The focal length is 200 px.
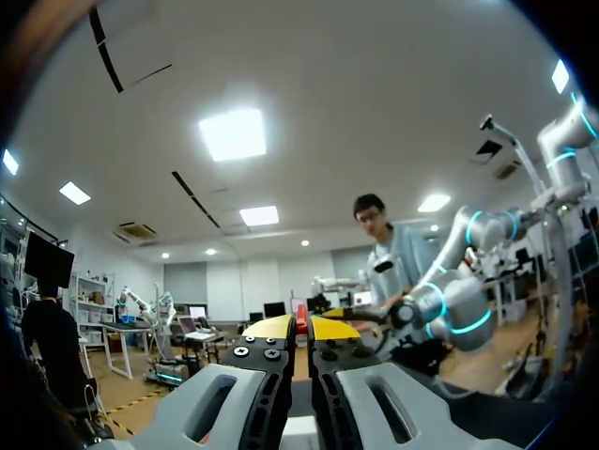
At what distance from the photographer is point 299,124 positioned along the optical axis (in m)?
1.77

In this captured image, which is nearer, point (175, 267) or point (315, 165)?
point (315, 165)

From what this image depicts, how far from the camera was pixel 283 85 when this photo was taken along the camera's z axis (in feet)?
4.42

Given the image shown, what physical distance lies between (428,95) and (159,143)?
2766 mm

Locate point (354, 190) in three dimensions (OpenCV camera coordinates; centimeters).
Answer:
(85.9, -54.9, 301.5)

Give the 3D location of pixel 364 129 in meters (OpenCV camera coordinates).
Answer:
(0.688, -1.027, 1.869)

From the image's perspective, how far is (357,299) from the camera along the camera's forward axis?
15.457ft

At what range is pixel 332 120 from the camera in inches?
69.26

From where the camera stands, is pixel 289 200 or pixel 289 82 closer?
pixel 289 82

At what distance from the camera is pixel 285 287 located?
4.71 m

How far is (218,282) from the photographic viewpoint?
15.986 feet

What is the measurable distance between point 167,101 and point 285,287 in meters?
4.46

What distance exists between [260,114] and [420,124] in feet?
5.66

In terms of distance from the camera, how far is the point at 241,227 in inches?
148.33

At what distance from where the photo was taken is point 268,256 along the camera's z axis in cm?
495.4

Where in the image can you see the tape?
(301, 318)

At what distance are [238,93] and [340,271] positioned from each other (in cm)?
441.9

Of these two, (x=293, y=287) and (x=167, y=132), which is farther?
(x=293, y=287)
